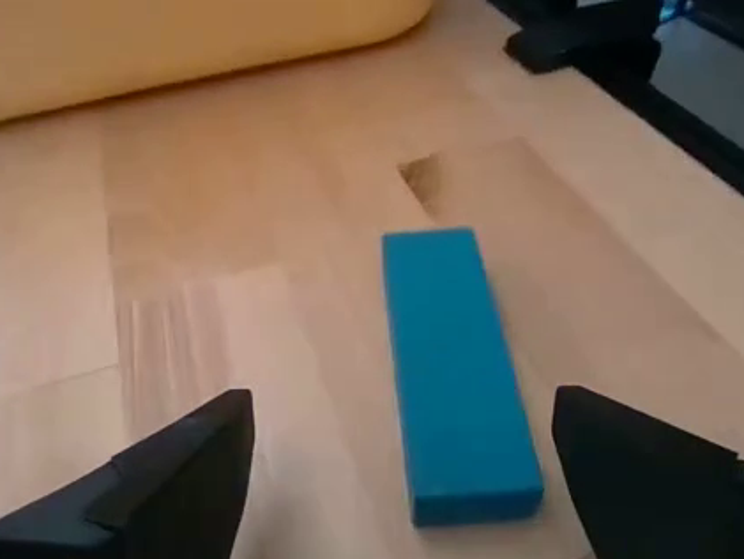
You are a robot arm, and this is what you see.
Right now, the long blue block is 1.6cm from the gripper tips.
